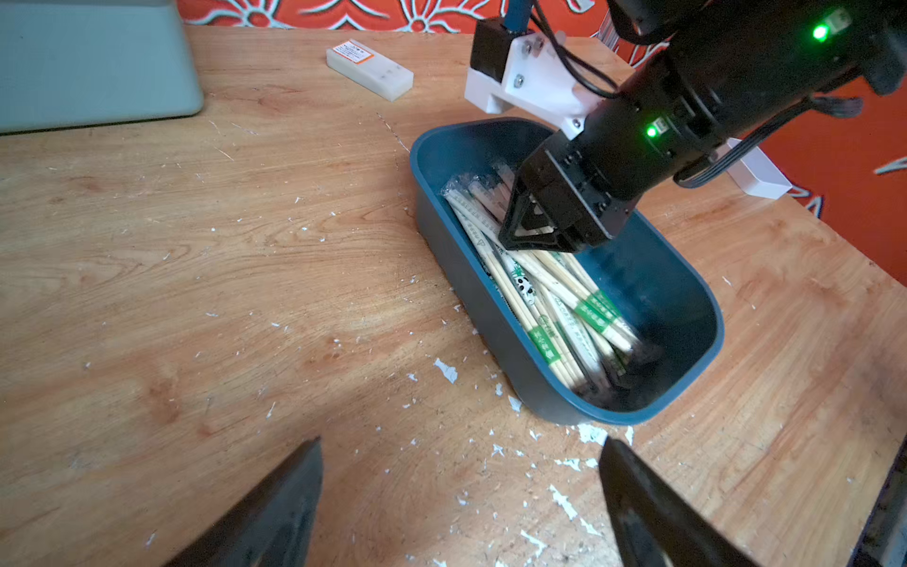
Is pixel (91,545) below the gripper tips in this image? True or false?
true
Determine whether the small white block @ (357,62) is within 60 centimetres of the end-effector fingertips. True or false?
true
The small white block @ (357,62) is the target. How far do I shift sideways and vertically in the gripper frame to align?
left by 12.2 centimetres / up by 13.0 centimetres
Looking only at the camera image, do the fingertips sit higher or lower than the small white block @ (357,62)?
lower
